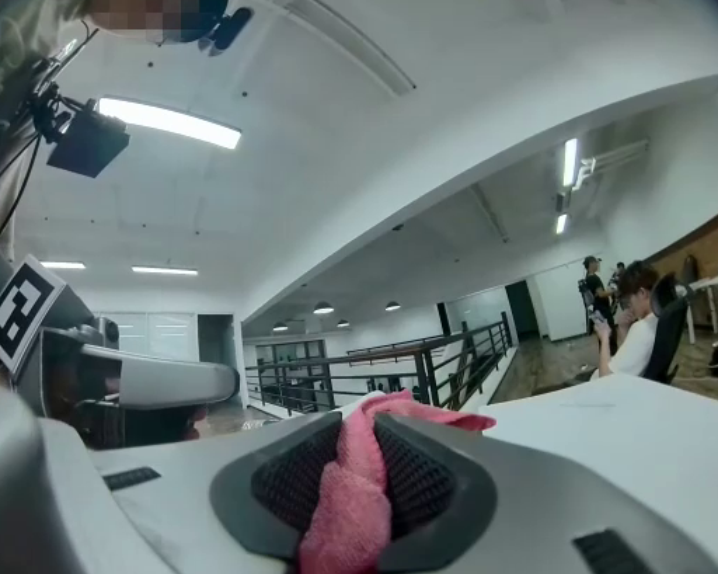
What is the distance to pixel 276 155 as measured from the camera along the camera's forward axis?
2422 millimetres

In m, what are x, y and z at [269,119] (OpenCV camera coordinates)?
(-0.986, -1.875, 1.948)

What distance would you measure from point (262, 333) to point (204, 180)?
13.317ft

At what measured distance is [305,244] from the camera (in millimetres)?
2756

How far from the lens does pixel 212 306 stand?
4257mm

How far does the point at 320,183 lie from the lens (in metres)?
2.617

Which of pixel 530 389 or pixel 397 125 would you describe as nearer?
pixel 397 125

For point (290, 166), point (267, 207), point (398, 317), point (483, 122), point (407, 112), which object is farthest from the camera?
point (398, 317)

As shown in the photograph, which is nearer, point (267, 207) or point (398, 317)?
point (267, 207)

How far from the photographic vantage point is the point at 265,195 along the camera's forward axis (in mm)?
3062

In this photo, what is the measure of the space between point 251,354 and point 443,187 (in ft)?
18.877

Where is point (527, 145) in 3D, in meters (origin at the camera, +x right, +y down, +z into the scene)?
(1.121, -0.980, 1.055)

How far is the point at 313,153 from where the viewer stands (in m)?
2.505

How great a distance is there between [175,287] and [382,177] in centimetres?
473.9

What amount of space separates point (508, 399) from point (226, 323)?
576.2 cm

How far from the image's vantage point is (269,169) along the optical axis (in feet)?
8.563

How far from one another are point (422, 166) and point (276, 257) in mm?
2659

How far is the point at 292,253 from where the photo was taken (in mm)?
3001

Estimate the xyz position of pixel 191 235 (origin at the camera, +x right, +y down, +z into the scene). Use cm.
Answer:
(-322.3, -105.4, 344.5)

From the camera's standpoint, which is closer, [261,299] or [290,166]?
[290,166]

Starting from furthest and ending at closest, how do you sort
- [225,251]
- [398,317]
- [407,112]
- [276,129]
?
[398,317]
[225,251]
[276,129]
[407,112]

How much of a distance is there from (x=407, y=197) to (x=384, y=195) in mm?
252

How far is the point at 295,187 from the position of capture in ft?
9.897
